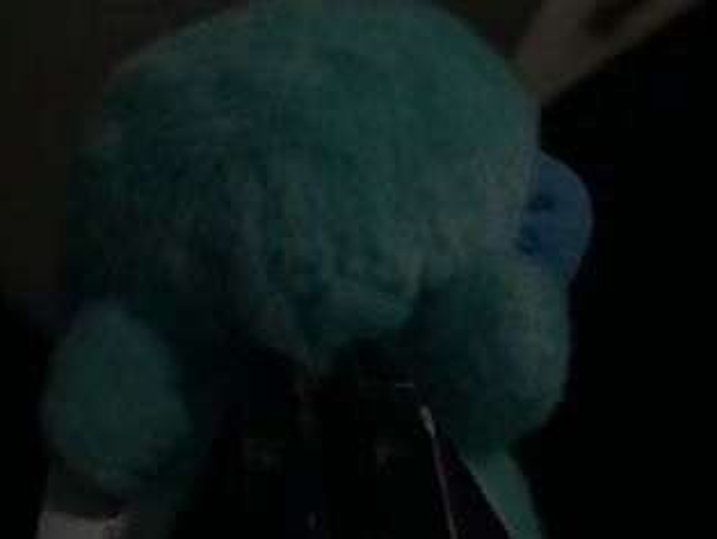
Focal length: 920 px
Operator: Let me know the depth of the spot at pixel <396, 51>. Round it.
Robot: 5 inches
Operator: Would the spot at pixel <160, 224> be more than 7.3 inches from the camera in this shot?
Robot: no
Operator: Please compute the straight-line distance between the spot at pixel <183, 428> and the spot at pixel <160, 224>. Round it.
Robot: 1 inch
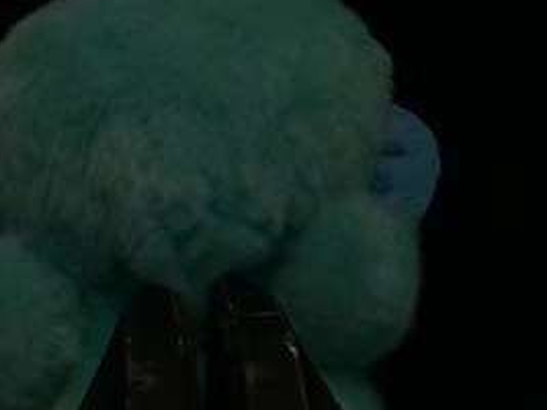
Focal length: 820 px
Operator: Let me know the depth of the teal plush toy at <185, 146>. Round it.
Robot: 4 inches
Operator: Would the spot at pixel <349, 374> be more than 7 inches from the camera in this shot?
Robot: no
